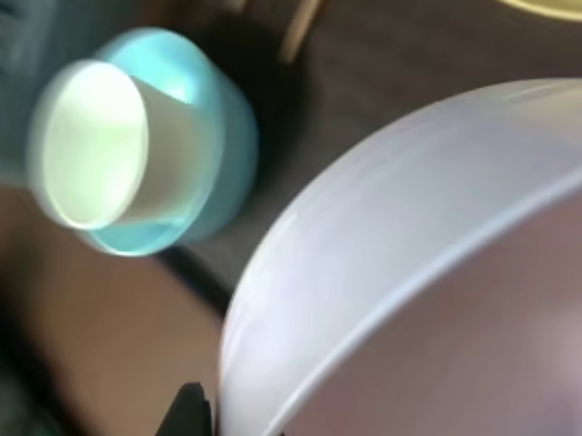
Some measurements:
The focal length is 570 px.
the spot at (322, 359) observed depth: 3 in
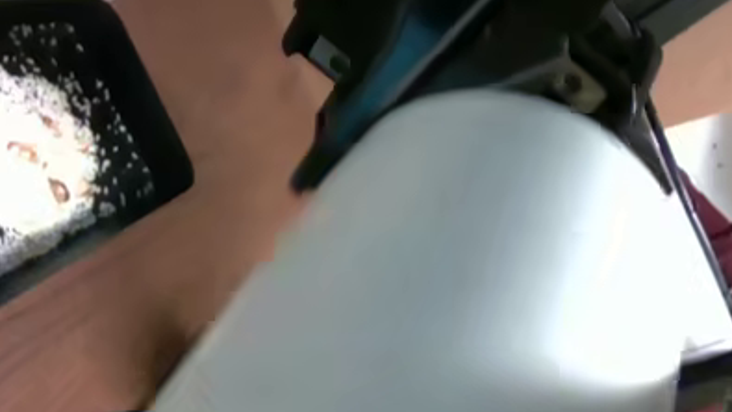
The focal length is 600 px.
the spot at (21, 383) observed depth: 18 in
